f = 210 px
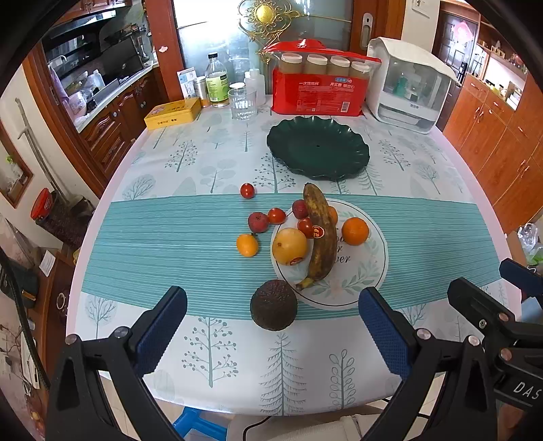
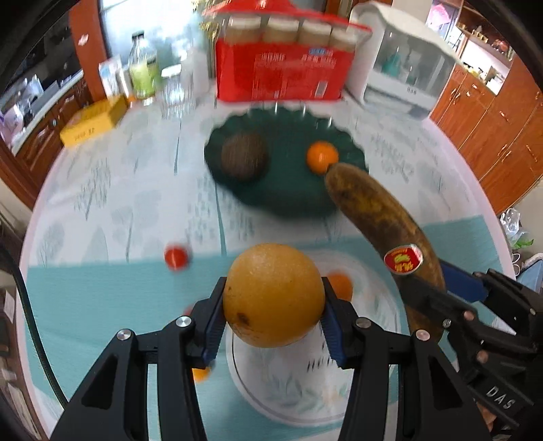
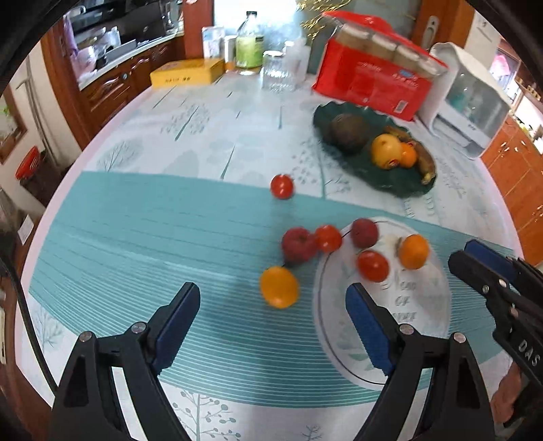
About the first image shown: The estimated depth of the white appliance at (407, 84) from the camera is 42.6 cm.
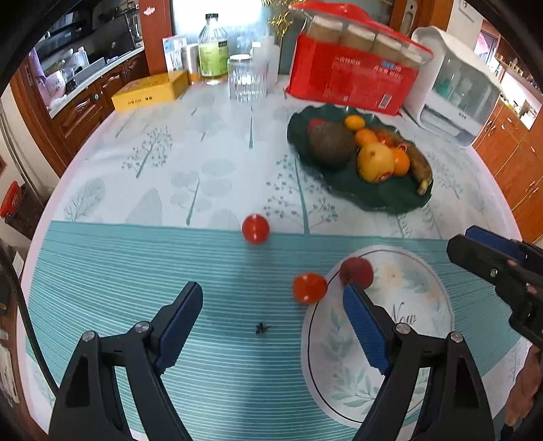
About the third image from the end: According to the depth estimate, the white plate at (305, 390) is 16.7 cm from the camera.
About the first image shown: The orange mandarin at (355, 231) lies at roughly 31.1 cm from the camera.
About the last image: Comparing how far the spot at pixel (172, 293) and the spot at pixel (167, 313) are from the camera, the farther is the spot at pixel (172, 293).
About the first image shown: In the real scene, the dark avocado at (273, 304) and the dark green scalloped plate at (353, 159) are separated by 36.8 cm, point to point.
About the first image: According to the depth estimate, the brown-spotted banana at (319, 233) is 29.5 cm from the camera.
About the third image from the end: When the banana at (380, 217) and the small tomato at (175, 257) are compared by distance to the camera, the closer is the banana.
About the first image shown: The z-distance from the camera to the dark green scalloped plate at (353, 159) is 43.2 cm.
